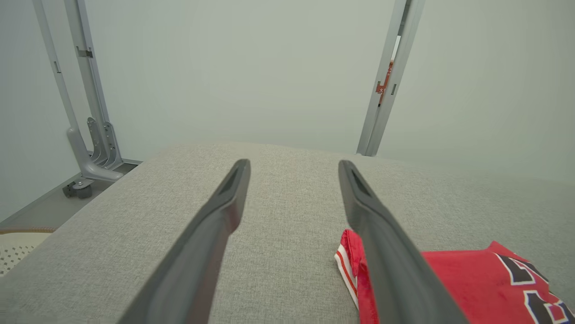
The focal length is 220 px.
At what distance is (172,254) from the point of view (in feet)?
0.20

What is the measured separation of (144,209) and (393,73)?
748mm

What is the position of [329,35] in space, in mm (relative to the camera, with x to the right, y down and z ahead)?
(126, -362, 665)

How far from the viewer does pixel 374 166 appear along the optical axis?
0.46 meters

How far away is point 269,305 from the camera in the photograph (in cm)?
20.0

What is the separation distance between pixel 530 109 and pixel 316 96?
28.32 inches

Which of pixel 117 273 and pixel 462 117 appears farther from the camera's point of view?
pixel 462 117

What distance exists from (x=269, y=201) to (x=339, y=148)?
0.55 m

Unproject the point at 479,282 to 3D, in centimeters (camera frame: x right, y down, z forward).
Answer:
(17.7, 11.8, 19.3)

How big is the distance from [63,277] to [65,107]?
31.03 inches

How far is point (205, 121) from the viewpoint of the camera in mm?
822

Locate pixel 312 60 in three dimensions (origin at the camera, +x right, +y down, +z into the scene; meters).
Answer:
(0.078, -0.300, 0.700)

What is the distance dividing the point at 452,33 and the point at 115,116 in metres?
1.20

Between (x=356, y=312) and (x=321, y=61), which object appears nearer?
(x=356, y=312)

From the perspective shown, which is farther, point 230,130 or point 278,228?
point 230,130

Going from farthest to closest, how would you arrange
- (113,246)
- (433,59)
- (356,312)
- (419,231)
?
1. (433,59)
2. (419,231)
3. (113,246)
4. (356,312)

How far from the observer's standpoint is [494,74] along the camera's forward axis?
0.67 metres

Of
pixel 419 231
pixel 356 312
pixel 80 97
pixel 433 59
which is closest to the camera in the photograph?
pixel 356 312

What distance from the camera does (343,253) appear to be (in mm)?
234

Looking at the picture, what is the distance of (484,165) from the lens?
799mm

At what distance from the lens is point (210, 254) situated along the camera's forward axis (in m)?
0.07

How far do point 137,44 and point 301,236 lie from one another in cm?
83.8

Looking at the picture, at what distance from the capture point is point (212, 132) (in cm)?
83.9
